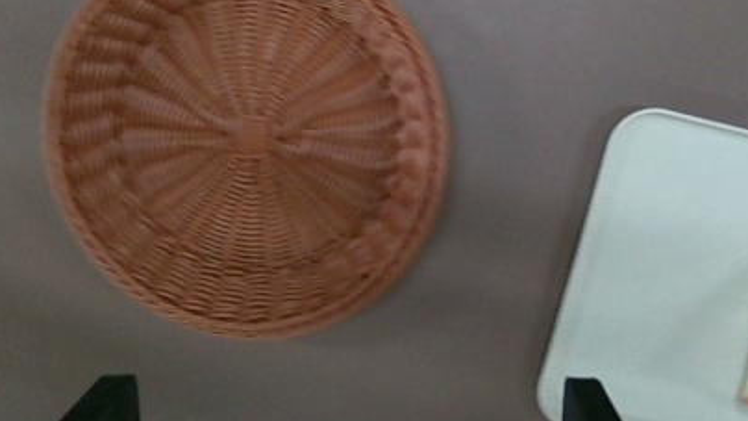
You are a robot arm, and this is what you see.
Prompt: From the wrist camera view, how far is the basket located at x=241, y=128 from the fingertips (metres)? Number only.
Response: 0.411

